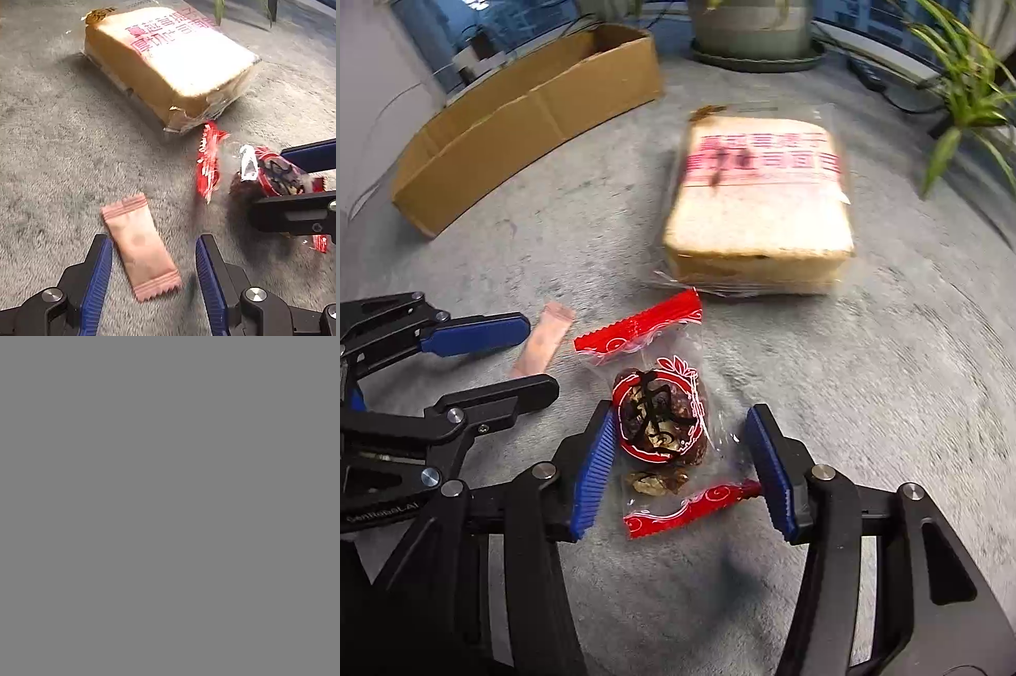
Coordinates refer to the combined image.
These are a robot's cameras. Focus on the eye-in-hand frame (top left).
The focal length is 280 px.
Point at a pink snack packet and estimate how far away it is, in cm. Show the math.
Pixel: (143, 247)
Edges: (119, 256), (161, 239)
Size in pixels = sqrt((161 - 119)^2 + (256 - 239)^2) = 45 px
Actual size: about 2.1 cm
Depth = focal length * actual size / size in pixels = 280 * 2.1 / 45 = 13.1 cm
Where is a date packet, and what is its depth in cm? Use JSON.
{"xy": [273, 177], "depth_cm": 13.7}
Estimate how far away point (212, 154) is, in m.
0.149
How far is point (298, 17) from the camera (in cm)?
37.5
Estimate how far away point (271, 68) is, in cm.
24.8
